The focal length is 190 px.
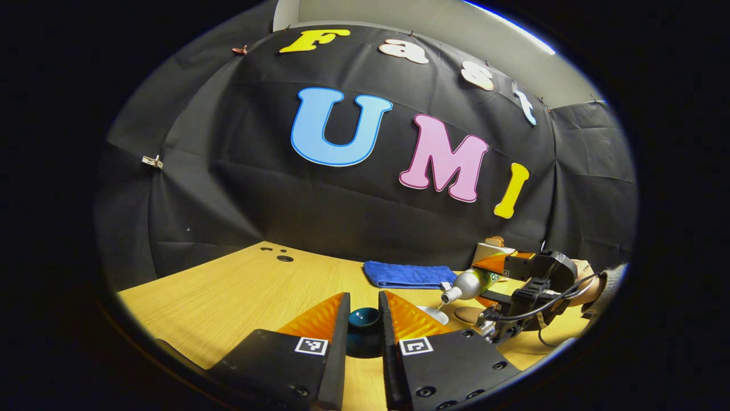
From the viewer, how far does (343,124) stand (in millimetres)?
576

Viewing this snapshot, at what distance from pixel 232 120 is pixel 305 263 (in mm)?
672

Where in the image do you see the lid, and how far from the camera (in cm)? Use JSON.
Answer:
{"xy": [363, 319], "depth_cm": 10.6}

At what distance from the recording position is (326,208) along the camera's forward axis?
64.0 centimetres

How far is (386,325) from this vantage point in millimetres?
83

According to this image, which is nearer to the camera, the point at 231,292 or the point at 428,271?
the point at 231,292

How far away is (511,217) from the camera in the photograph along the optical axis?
74.4cm

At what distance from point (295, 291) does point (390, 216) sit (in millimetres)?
451

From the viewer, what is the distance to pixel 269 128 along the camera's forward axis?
527 millimetres

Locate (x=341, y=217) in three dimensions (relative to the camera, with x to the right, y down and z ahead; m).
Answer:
(-0.099, 0.030, 0.655)

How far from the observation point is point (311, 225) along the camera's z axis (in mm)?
650

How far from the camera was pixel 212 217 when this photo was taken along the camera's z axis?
51.9 centimetres

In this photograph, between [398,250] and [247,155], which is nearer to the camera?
[247,155]

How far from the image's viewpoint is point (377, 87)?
1.865 ft

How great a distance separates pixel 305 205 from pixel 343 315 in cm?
57.8

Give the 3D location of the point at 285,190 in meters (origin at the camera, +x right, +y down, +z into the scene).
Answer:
(-0.294, -0.075, 0.600)

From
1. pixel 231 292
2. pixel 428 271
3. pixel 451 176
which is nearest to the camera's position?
pixel 231 292

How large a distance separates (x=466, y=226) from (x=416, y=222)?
9.88 inches
